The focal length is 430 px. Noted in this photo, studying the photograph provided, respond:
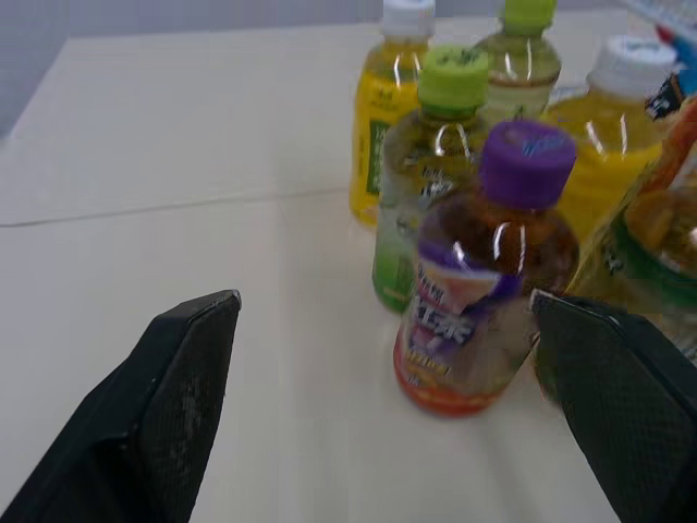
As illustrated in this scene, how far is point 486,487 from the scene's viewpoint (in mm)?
201

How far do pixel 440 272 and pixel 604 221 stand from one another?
4.39 inches

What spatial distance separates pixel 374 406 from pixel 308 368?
0.04m

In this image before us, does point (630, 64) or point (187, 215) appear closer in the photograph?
point (630, 64)

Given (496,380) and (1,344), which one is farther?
(1,344)

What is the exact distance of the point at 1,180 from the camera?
0.36 meters

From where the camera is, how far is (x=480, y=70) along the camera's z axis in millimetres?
177

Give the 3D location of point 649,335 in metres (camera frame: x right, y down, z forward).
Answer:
(0.050, 0.012, 0.071)

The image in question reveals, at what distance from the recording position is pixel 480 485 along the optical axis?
20.2 cm

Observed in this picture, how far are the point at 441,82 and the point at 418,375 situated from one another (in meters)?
0.14

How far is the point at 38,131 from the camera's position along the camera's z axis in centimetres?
41.3

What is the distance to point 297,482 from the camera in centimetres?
20.3

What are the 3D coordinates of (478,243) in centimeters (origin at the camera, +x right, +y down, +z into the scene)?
(4.7, -0.7, 15.6)

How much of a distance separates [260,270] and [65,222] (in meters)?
0.16

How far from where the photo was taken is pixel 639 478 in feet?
0.22

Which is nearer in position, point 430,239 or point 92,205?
point 430,239

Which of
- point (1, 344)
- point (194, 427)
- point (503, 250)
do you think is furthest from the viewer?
point (1, 344)

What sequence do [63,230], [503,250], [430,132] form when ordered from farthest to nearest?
[63,230]
[430,132]
[503,250]

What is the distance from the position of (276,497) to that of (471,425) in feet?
0.34

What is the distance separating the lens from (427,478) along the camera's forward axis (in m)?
0.20

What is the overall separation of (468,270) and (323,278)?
0.488 ft

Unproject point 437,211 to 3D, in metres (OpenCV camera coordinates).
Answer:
(0.035, -0.020, 0.174)

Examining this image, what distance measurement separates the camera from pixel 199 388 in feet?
0.24
